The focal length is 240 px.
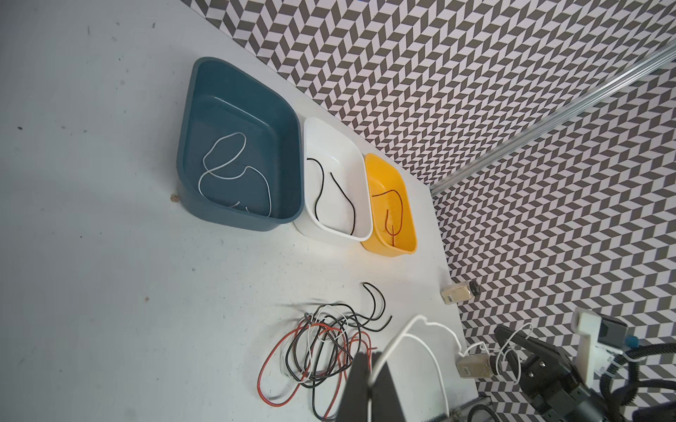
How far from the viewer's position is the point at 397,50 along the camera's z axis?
0.584 metres

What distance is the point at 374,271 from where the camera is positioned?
56.9 centimetres

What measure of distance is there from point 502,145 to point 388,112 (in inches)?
17.29

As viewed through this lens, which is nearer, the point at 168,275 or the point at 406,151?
the point at 168,275

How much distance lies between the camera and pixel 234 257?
347mm

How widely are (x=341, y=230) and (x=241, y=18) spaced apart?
1.537ft

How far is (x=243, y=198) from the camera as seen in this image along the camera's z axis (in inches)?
15.27

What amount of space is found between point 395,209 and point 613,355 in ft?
1.603

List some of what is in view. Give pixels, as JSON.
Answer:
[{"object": "short white cable", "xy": [269, 197]}]

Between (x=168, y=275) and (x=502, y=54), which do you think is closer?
(x=168, y=275)

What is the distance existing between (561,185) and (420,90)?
491mm

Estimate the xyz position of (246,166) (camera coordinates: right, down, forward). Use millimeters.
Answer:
(-202, -104, 412)

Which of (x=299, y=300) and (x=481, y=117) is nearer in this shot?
(x=299, y=300)

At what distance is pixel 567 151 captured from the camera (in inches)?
28.19

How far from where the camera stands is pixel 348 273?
1.653 ft

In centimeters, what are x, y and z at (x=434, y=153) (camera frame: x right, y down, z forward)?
(26.6, -26.8, 87.4)

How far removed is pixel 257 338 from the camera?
0.327m

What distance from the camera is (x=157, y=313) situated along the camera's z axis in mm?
264
